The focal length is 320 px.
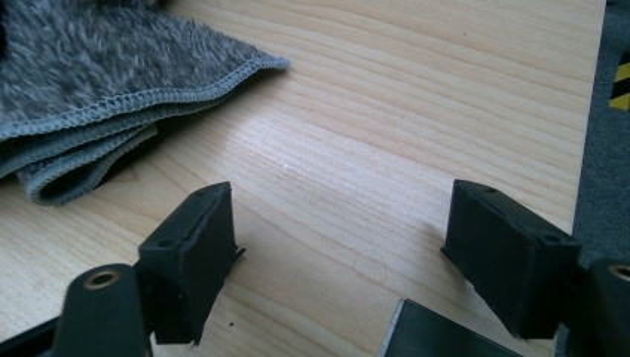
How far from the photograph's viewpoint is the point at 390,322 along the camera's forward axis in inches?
3.77

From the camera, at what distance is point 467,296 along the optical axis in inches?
3.90

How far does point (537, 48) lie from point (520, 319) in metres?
0.144

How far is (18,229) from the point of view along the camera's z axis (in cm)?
11.0

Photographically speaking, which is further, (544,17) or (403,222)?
(544,17)

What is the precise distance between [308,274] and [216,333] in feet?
0.105

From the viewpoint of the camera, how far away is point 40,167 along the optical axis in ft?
0.344

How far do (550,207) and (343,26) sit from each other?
122 millimetres

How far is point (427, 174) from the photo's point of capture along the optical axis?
0.120m

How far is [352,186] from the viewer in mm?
118

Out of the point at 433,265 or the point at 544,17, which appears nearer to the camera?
the point at 433,265

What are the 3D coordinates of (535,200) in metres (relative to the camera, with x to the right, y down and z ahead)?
(0.080, 0.007, 0.115)

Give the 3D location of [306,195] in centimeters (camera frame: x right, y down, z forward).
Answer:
(-0.2, 0.6, 11.6)

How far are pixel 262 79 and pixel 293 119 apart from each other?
28 mm

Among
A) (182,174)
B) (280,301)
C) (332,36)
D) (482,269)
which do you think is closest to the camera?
(482,269)

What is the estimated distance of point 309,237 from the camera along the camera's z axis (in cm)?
10.9

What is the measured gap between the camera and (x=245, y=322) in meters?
0.096
